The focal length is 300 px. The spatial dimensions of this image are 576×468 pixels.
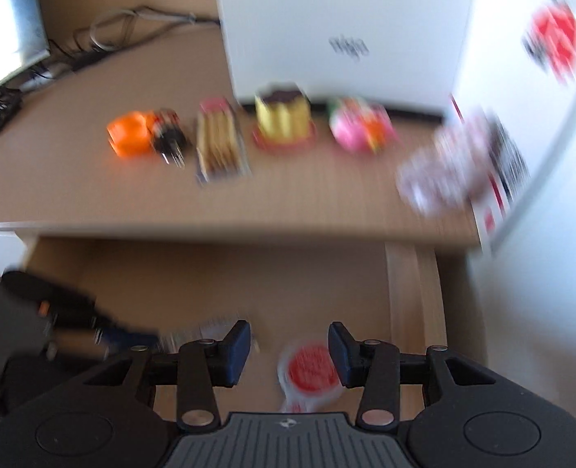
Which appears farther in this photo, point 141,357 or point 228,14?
point 228,14

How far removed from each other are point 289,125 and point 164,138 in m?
0.12

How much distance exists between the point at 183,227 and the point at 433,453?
222mm

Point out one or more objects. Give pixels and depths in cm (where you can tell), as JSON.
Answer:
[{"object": "patterned bag", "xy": [448, 164]}, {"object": "yellow box", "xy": [282, 115], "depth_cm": 25.3}, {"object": "red-and-white pack", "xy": [310, 372]}, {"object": "white box", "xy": [346, 41]}]

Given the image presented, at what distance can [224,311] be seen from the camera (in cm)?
28.9

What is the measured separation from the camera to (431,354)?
81 millimetres

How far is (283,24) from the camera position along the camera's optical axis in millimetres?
232

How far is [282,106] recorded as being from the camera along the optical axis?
24.9 centimetres

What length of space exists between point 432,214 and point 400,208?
0.086 ft

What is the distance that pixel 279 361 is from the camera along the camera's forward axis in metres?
0.26

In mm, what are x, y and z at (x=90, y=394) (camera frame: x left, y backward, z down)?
(47, -55, 36)

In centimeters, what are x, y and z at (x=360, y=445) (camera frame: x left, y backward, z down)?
(-1.4, -4.7, 3.9)

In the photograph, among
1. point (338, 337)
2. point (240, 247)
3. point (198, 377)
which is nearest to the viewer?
point (198, 377)

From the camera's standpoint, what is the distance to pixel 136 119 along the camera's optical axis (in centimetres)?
27.5

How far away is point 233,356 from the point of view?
3.69 inches

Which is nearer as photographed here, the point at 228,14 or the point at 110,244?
the point at 228,14

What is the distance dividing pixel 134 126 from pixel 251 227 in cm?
17.2

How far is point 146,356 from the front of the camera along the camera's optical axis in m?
0.08
